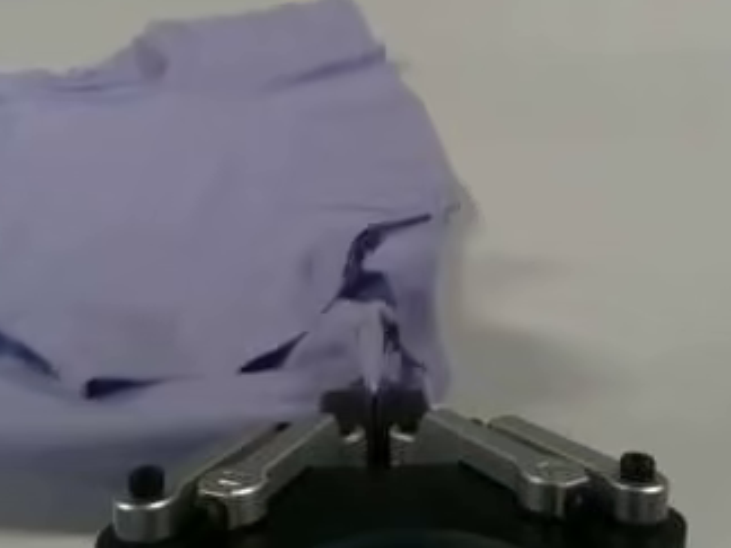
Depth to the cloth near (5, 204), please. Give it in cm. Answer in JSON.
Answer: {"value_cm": 39.2}
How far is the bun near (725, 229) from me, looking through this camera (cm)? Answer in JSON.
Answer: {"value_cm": null}
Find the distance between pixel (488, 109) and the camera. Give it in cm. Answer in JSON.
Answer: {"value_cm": 45.7}
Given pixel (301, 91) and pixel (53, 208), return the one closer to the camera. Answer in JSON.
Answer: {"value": "pixel (53, 208)"}
